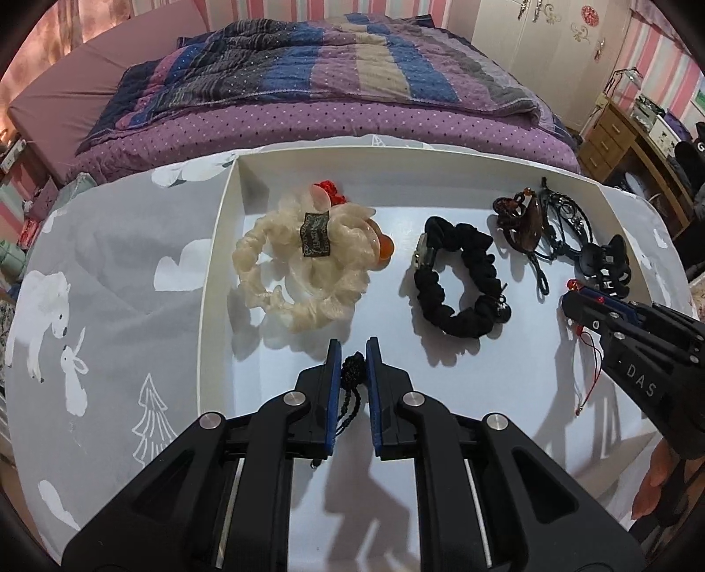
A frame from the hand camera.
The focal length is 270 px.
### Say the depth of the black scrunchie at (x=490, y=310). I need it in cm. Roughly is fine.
That's 14 centimeters.

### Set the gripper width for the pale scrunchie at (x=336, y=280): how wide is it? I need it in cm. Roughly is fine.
My estimate is 6 centimeters.

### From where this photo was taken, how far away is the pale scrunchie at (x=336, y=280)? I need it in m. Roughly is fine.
Roughly 0.13 meters.

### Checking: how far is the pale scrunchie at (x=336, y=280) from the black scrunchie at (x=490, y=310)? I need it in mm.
roughly 86 millimeters

